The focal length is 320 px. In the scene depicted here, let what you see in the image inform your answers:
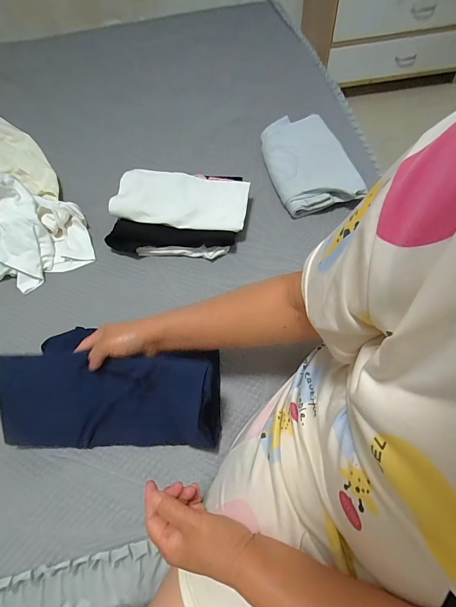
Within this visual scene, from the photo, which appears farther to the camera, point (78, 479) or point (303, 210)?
point (303, 210)

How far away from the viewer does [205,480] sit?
47.2 centimetres

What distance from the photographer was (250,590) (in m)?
0.303

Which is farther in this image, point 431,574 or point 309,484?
point 309,484

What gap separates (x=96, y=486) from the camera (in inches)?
18.88

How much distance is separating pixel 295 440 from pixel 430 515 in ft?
0.568

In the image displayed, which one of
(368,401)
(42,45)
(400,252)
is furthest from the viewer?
(42,45)

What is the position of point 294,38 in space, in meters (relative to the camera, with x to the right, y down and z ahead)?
(0.213, -0.841, 1.014)

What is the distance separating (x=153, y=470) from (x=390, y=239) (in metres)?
0.458

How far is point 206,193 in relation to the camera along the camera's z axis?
665mm

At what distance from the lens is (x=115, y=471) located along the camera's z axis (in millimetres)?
485

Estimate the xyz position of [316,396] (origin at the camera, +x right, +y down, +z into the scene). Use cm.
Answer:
(11.4, 12.0, 41.3)

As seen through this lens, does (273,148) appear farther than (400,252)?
Yes

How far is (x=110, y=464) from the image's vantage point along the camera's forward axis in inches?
19.25

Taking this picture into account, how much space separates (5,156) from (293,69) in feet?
2.780

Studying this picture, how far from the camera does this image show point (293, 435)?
40.1 centimetres

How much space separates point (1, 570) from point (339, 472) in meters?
0.475

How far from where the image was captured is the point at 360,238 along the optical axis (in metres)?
0.228

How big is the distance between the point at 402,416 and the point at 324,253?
16.0 centimetres

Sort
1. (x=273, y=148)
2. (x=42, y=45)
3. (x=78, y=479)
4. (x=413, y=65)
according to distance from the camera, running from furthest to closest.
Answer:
(x=413, y=65) > (x=42, y=45) > (x=273, y=148) > (x=78, y=479)

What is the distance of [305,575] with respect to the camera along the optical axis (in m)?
0.303

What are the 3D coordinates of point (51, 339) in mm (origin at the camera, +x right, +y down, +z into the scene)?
(-314, 65, 568)

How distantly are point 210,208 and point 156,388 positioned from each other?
0.382 meters
